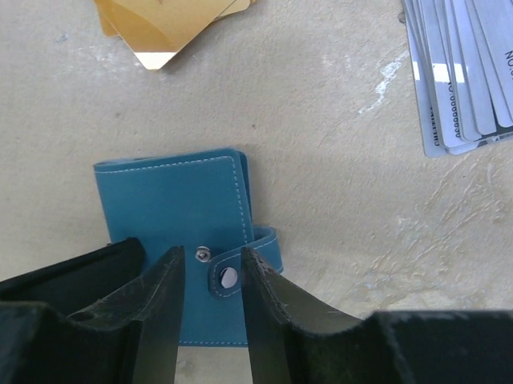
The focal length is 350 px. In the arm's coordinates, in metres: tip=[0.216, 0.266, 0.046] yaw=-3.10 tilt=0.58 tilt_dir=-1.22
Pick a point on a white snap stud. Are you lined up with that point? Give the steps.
White snap stud: pixel (201, 254)
Spot straight below the gripper: (221, 238)
Gap right in the picture ≈ -0.010 m
Gap up in the picture ≈ -0.009 m
Picture right, in the arm's axes = (cos(yaw), sin(yaw)) = (cos(-3.10), sin(-3.10)) = (-0.999, -0.042)
Picture up, in the arm's axes = (-sin(yaw), cos(yaw)) = (0.042, -0.999)
Move = gap right × picture right + gap up × picture up = -0.010 × (-0.999, -0.042) + (-0.009) × (0.042, -0.999) = (0.010, 0.009) m
Goal = tip + move = (0.216, 0.266) + (0.010, 0.009) = (0.226, 0.275) m
Length of the move = √(0.010² + 0.009²) = 0.013 m
Lined up (within 0.02 m)? 0.013 < 0.02, so yes
